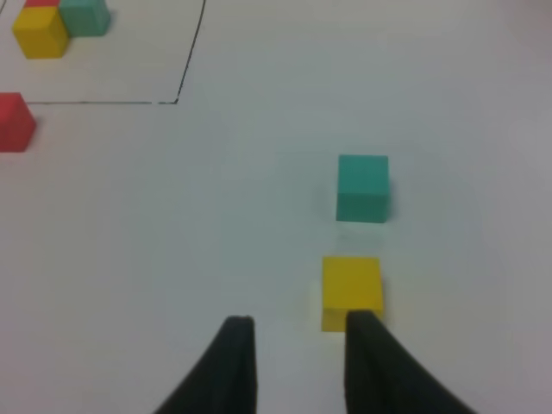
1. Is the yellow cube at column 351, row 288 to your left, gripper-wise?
No.
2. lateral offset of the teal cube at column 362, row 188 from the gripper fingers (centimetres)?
Right: 7.2 cm.
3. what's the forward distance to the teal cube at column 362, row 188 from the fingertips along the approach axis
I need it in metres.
~0.281 m.
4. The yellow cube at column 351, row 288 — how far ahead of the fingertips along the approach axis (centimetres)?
~21.1 cm.
